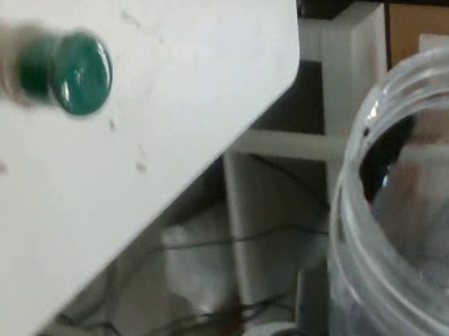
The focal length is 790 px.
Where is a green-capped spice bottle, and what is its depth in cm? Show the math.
Pixel: (32, 66)
Edges: (13, 99), (21, 25)
Span in pixels = √((21 - 13)² + (99 - 25)²) = 74 px
True span ≈ 3.2 cm
Depth = focal length × true span / span in pixels = 790 × 3.2 / 74 = 34.2 cm
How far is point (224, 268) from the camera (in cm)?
176.0
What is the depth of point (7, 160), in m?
0.44
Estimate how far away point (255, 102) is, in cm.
72.3
